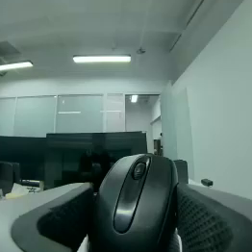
At what distance from the camera does the point at (167, 207) appear in meters? Round it. Answer in JSON. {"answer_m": 0.1}
Give me the range from the camera to the point at (67, 86). Use meters. Round it. Answer in JSON. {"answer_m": 3.8}
Please give distance of the point at (67, 86) from the mouse at (135, 235). Use meters. Round it. Answer in JSON. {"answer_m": 4.2}
Say the depth of the point at (51, 123). Use meters. Round it. Answer in JSON. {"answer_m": 3.6}
So how far away from us is the point at (79, 91) in this picture in meters? Round it. Answer in JSON. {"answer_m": 3.8}
need distance the point at (79, 91) to the point at (167, 207)
Use meters. Round it. Answer in JSON. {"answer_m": 4.0}
The point at (206, 92) to the point at (57, 107), how far in meters? Round it. Answer in JSON. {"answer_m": 3.5}
